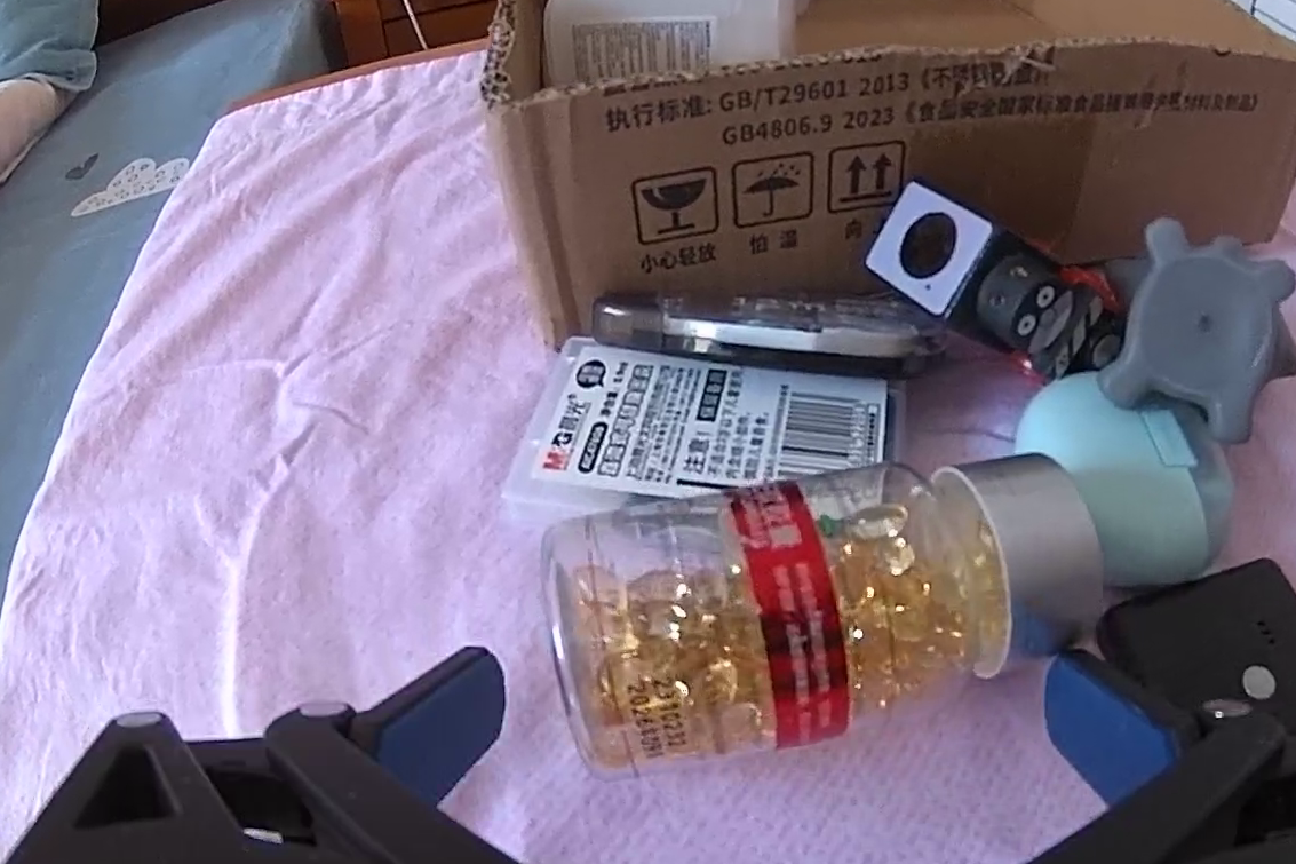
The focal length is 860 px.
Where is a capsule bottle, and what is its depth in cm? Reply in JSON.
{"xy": [772, 613], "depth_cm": 12.7}
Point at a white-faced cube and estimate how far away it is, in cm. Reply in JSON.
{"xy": [927, 247], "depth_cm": 20.2}
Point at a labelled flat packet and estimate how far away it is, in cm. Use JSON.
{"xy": [704, 430], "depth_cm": 19.4}
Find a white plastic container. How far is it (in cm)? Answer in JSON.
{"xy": [660, 24], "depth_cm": 26.1}
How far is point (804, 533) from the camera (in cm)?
13.3
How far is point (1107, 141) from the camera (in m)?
0.213
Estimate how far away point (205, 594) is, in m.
0.172
